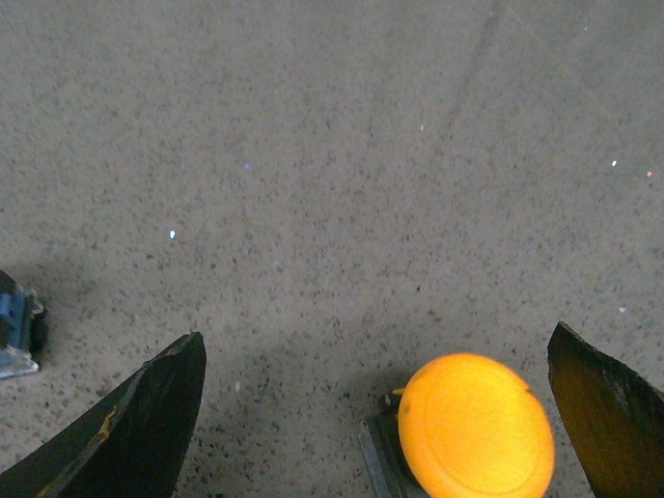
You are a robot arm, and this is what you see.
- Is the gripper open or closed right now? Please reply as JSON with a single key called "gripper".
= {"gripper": "open"}
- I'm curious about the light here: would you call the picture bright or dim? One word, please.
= Dim
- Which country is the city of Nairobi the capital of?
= Nairobi is the capital of Kenya.
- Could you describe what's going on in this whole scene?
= A speckled grey surface fills most of the view, with two dark gripper fingers reaching in from the bottom. A round, smooth orange-yellow object sits near the right finger, next to a darker piece partly hidden beneath it. At the left edge, part of a dark, shiny object with a bluish tint is just visible.
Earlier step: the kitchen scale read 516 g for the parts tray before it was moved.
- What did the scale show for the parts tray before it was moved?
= The scale showed 516 g for the parts tray.
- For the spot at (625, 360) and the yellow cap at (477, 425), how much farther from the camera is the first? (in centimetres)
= 9.4
